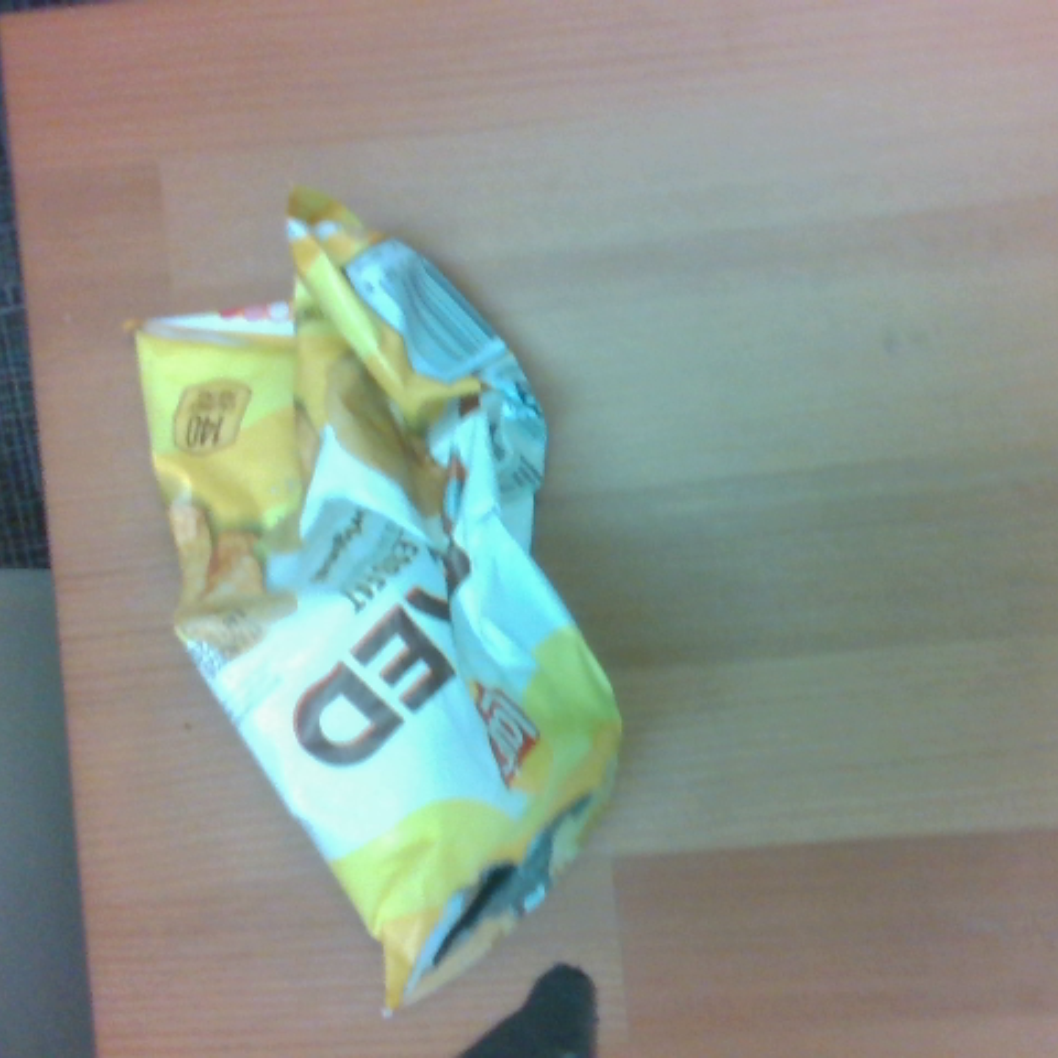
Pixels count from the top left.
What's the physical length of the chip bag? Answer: about 147 millimeters
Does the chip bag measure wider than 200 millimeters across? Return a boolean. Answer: false
